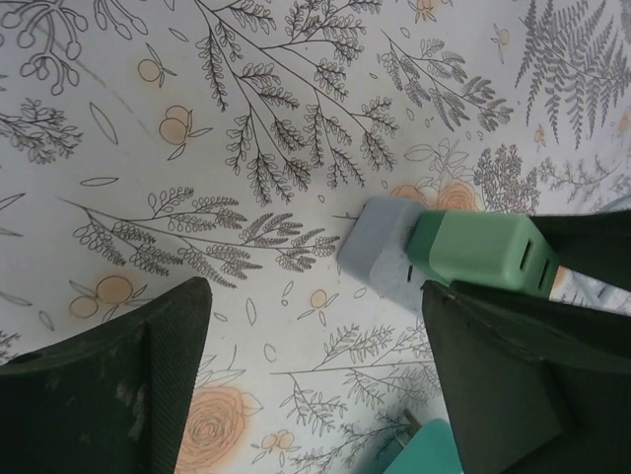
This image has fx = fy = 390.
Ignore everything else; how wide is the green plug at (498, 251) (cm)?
2.7 cm
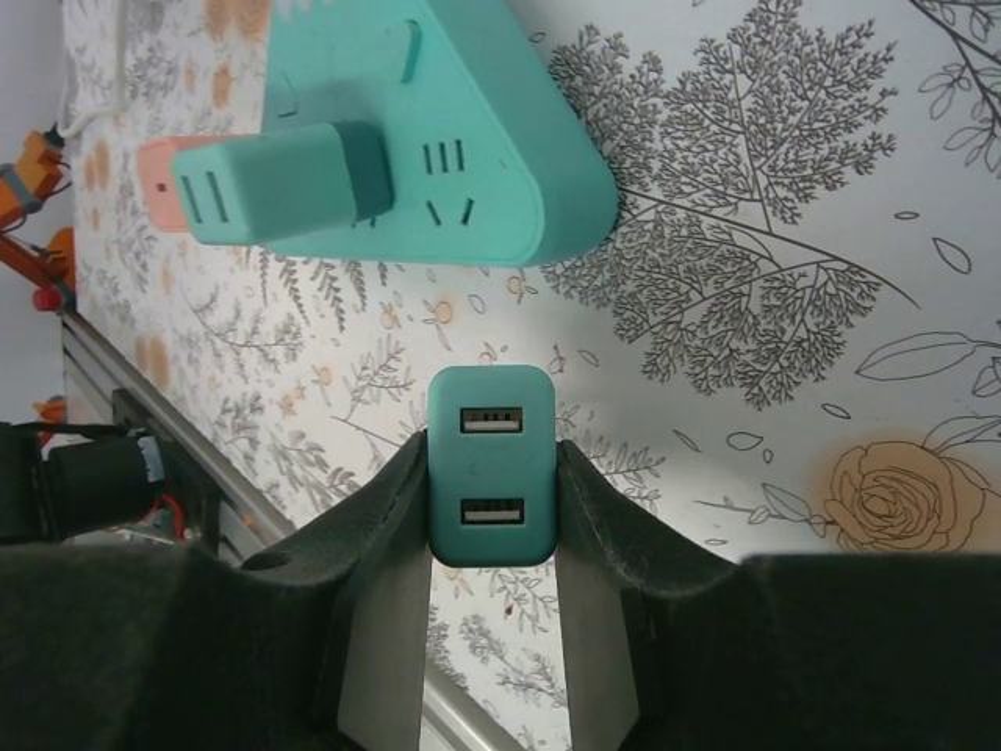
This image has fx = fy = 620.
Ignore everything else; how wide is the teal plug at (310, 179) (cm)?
2.5 cm
